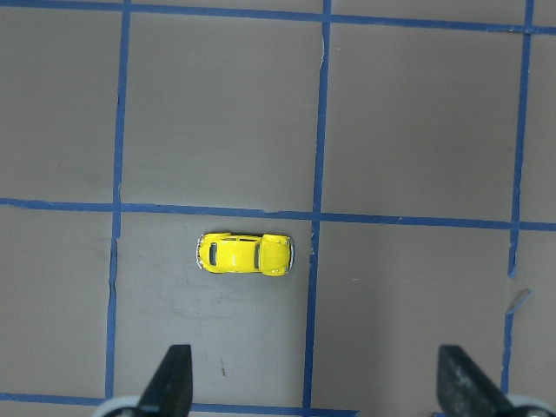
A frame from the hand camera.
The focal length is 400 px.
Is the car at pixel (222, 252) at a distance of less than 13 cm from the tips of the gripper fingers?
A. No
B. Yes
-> A
